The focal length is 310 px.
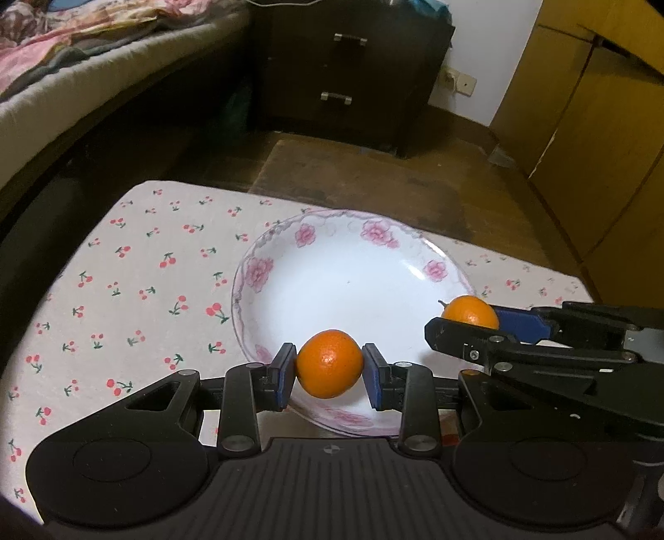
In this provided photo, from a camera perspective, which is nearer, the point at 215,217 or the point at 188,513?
the point at 188,513

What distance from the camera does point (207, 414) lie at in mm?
165

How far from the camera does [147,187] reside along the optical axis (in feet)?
0.925

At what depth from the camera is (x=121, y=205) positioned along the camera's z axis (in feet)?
0.844

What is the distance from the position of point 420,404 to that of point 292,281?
16.8cm

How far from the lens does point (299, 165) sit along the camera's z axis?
1.232 ft

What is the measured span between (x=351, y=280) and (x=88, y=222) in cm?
29.2

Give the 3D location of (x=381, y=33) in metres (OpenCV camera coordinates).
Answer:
(0.138, -0.683, 0.650)

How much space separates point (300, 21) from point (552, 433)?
95.3 cm

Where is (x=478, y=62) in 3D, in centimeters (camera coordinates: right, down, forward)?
(62.0, -91.5, 95.8)

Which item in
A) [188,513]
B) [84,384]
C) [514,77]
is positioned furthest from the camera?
[514,77]

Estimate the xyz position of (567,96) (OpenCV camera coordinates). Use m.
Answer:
(0.785, -0.610, 0.665)

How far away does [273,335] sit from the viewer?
0.654ft

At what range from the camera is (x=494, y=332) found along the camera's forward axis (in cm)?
13.3

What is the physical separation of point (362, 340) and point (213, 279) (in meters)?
0.123

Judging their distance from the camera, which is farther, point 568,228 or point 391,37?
point 568,228

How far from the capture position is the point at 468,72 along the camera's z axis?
1005 mm

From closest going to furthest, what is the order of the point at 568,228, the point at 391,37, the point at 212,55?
the point at 212,55, the point at 391,37, the point at 568,228

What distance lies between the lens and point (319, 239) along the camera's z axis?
0.257 metres

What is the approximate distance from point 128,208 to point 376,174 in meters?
0.308

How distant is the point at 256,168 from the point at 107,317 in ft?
2.190

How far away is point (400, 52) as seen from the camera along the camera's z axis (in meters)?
0.692
